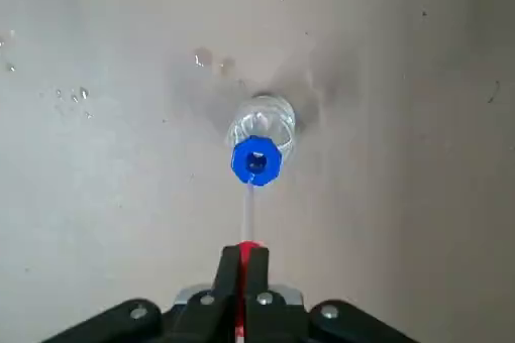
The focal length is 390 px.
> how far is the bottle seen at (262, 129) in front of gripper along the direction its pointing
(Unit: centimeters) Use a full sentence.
In the gripper's forward direction, the gap from the tips to the bottle seen at (262, 129) measures 14.2 centimeters.
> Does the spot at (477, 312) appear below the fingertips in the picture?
Yes.
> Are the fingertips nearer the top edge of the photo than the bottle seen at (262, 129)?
No.
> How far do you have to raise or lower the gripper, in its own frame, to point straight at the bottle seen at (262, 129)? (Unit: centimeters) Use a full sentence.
In gripper coordinates, the vertical correction needed to align with the bottle seen at (262, 129) is 3.8 centimeters up.
